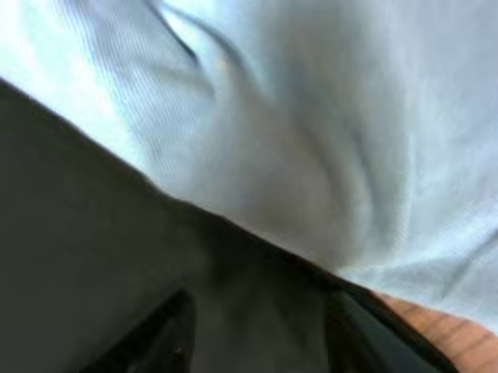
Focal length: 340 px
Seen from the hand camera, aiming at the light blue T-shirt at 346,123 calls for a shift up.
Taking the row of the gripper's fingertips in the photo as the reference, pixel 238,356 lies below it.
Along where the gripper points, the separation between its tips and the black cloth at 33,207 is 3 centimetres.
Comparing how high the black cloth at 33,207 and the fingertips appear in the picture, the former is higher.
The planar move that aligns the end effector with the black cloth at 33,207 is 8 centimetres left and 2 centimetres up.
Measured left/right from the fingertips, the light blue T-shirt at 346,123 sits 2 centimetres right.
